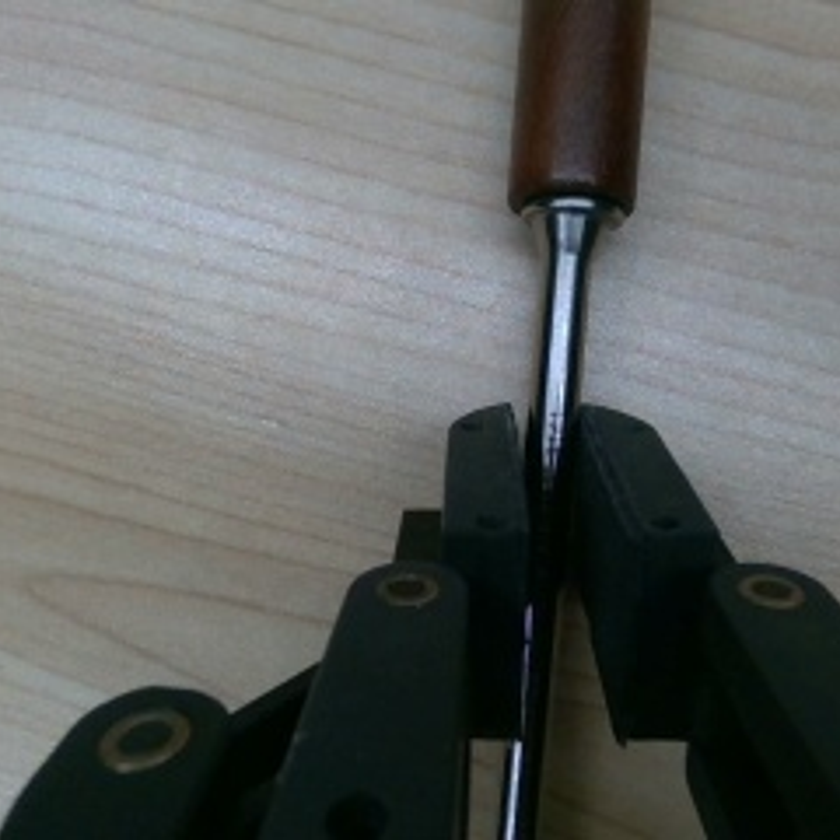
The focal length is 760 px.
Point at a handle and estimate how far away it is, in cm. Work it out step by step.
Position in the image: (582, 43)
Endpoints: (515, 101), (637, 111)
Size in pixels = √((637 − 515)² + (111 − 101)²) = 122 px
Actual size ≈ 1.4 cm
Depth = focal length × actual size / size in pixels = 760 × 1.4 / 122 = 8.7 cm
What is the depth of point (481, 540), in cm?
7.2
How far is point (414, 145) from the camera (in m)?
0.114
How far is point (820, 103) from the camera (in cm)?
11.3
